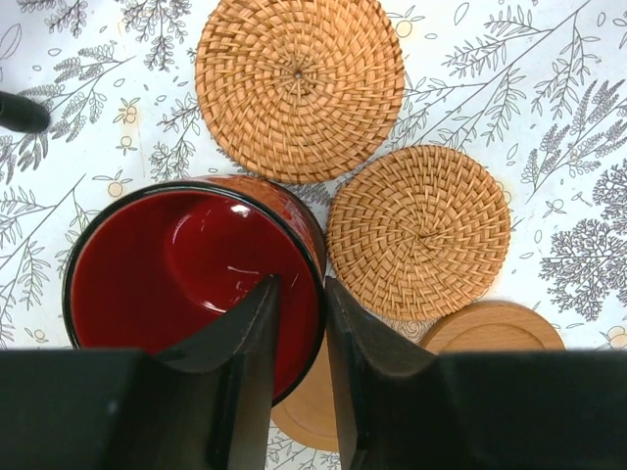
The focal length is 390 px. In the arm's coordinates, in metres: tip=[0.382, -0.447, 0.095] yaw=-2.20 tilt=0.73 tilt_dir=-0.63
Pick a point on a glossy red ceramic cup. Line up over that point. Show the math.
Glossy red ceramic cup: at (170, 257)
Spot straight below the gripper: (302, 284)
Error right in the picture ≈ -0.063 m
Error up in the picture ≈ 0.004 m
Picture right, in the arm's axes = (cos(yaw), sin(yaw)) = (cos(-2.20), sin(-2.20)) = (-0.589, -0.808)
Picture up, in the arm's axes = (-sin(yaw), cos(yaw)) = (0.808, -0.589)
Move = error right * picture right + error up * picture up = -0.063 * (-0.589, -0.808) + 0.004 * (0.808, -0.589) = (0.040, 0.049) m
New position = tip + move = (0.382, -0.447) + (0.040, 0.049) = (0.422, -0.398) m
Length of the move = sqrt(0.040^2 + 0.049^2) = 0.063 m
Already lined up (within 0.02 m)? 0.063 >= 0.02, so no
